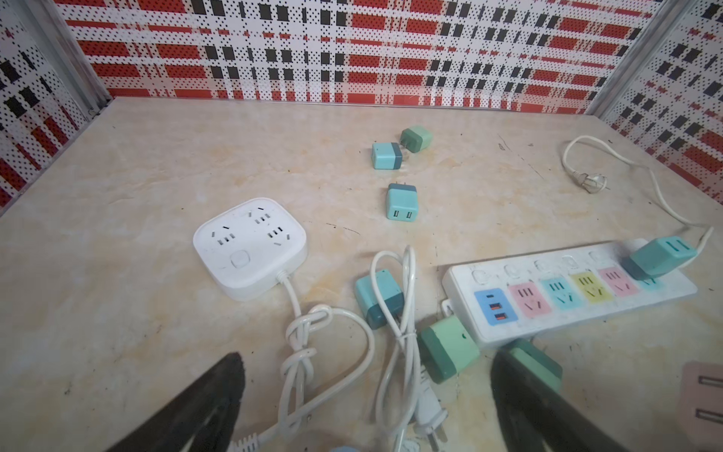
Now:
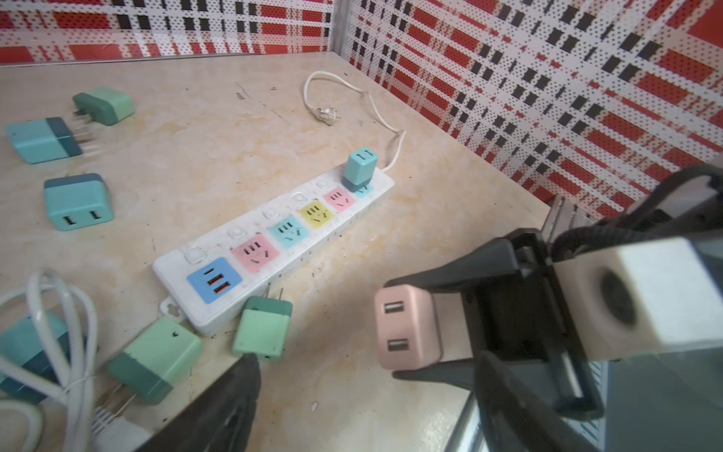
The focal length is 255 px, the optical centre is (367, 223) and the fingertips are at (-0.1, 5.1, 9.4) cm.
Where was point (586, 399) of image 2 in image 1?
out of view
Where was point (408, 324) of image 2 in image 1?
out of view
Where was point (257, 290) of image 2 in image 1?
[527, 335]
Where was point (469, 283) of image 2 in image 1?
out of view
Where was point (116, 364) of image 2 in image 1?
[427, 336]
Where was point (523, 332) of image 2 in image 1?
out of view
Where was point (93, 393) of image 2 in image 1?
[417, 349]
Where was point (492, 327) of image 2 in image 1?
out of view
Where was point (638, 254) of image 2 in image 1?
out of view
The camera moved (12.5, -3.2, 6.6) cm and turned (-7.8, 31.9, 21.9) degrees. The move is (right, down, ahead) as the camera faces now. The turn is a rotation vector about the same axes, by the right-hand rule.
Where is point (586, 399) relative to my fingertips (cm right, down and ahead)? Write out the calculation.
Same point in image 1: out of view, so can't triangulate
Estimated depth ≈ 13.2 cm
Right of the camera ≈ 11.4 cm
Down from the camera ≈ 8.6 cm
Offset = (right, down, depth) - fingertips = (11.4, 8.6, 13.2) - (-0.1, 5.1, 9.4) = (11.5, 3.5, 3.8) cm
Would the fingertips close on that exact spot? no
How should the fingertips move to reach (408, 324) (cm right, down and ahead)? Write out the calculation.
Same point in image 1: out of view, so can't triangulate
Estimated depth ≈ 13.5 cm
Right of the camera ≈ 2.2 cm
Down from the camera ≈ 5.0 cm
Offset = (right, down, depth) - fingertips = (2.2, 5.0, 13.5) - (-0.1, 5.1, 9.4) = (2.3, -0.1, 4.1) cm
Would the fingertips close on that exact spot? no
